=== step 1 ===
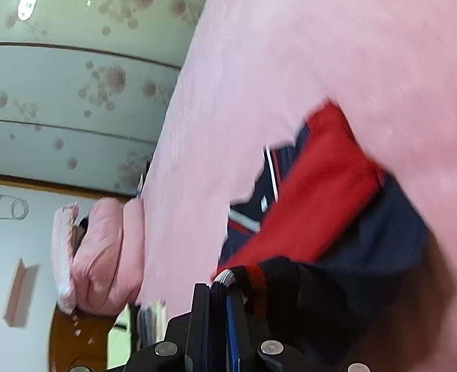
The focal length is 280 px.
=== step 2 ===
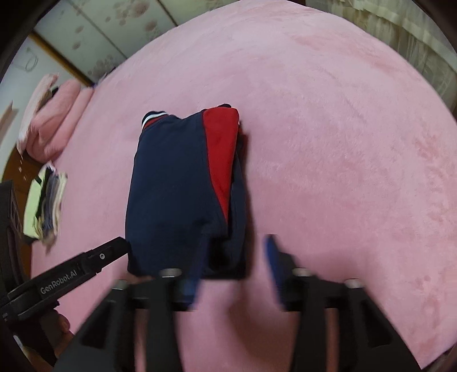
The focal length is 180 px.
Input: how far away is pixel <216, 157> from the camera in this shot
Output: 0.283 m
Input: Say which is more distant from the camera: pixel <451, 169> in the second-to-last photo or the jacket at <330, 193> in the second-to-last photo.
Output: the jacket at <330, 193> in the second-to-last photo
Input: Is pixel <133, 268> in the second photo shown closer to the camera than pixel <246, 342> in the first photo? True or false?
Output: false
